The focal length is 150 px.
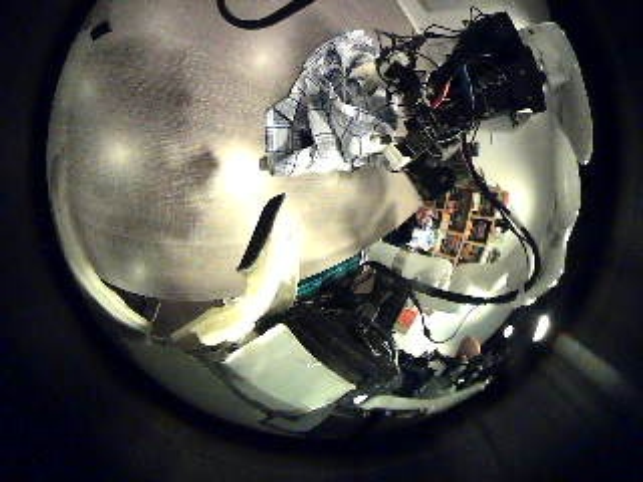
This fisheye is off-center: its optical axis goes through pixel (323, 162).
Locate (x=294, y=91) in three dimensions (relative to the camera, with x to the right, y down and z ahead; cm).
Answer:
(-4.2, -10.0, 20.0)

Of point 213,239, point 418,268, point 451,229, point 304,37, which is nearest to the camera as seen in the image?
point 213,239

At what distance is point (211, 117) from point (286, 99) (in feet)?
0.31

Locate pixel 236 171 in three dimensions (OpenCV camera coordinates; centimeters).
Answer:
(-10.5, 1.1, 16.7)

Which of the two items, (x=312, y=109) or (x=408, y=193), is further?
(x=408, y=193)

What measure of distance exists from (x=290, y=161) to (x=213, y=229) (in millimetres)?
129

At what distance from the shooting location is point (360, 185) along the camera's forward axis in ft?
1.09

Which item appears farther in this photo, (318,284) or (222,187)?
(318,284)

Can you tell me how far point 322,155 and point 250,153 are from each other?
3.53 inches

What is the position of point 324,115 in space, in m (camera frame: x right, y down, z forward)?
(0.001, -0.060, 0.189)

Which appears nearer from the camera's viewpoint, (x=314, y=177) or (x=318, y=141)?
(x=318, y=141)

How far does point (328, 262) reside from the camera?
0.938ft

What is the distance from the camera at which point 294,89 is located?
0.657 feet

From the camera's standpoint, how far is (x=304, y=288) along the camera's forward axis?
0.35 m

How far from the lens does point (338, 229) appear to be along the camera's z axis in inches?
11.67

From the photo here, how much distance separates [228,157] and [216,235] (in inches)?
3.93

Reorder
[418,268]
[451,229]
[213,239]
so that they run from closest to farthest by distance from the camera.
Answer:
[213,239]
[418,268]
[451,229]

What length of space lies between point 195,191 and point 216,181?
27mm

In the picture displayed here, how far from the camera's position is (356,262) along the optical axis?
0.51 metres

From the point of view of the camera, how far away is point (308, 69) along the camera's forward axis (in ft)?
0.70

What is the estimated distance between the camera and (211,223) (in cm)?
14.9

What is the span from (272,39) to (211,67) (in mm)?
98

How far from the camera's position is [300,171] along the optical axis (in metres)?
0.18
